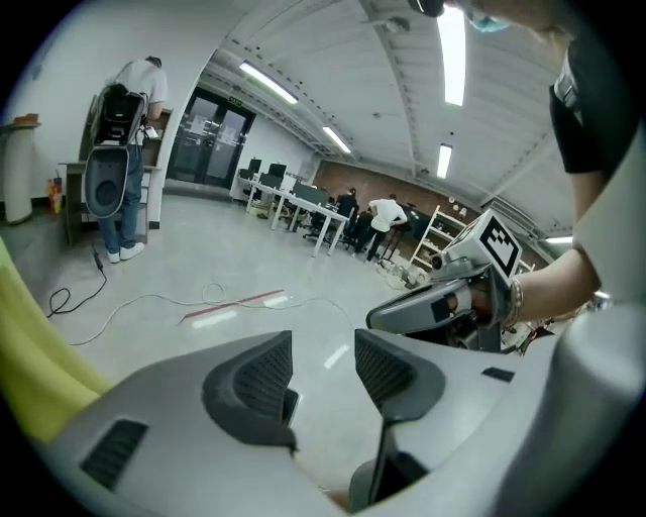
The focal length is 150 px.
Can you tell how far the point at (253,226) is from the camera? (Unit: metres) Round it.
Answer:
2.65 metres.
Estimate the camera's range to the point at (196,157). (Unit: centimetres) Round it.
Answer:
268 centimetres.
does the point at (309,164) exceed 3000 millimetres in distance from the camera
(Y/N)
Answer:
Y.
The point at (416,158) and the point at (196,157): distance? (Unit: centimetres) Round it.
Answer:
541 centimetres.
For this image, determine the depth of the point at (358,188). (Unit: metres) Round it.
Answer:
4.77 metres.
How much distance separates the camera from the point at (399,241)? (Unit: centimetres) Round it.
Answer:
423 centimetres.
